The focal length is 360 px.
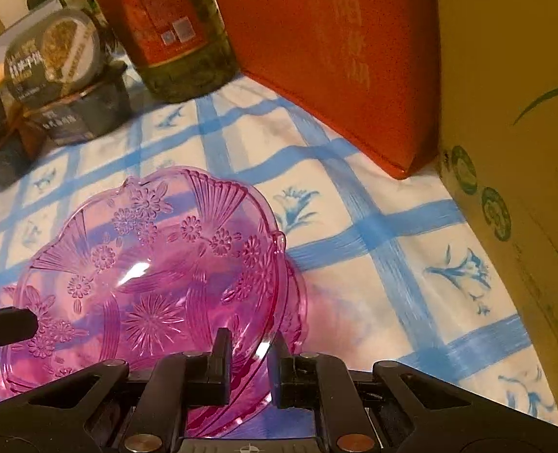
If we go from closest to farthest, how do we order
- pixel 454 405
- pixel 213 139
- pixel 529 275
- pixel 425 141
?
pixel 454 405
pixel 529 275
pixel 425 141
pixel 213 139

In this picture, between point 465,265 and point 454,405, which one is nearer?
point 454,405

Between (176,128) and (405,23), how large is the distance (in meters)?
0.33

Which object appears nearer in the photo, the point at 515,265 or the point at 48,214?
the point at 515,265

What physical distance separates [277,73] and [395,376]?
40.3 centimetres

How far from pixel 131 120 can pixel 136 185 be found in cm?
35.7

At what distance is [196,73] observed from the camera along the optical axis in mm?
478

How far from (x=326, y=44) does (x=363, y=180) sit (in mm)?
129

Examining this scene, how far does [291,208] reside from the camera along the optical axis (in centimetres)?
32.7

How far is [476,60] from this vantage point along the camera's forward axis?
18.4 centimetres

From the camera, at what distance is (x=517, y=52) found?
0.463ft

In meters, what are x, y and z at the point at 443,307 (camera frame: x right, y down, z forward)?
(0.120, 0.056, 0.239)

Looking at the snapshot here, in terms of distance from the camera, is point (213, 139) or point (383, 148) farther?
point (213, 139)

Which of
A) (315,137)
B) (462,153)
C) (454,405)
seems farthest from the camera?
(315,137)

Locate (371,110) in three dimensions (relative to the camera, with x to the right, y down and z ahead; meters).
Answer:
(0.082, -0.103, 0.304)

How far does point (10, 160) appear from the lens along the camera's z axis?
488mm

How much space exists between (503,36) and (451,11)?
0.05m

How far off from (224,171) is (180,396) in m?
0.33

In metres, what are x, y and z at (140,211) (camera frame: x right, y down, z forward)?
(-0.084, -0.010, 0.210)

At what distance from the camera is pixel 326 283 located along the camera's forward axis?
0.27 m

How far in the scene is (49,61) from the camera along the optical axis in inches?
16.33

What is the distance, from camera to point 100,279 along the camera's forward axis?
0.20 metres

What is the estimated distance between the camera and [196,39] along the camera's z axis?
0.44m
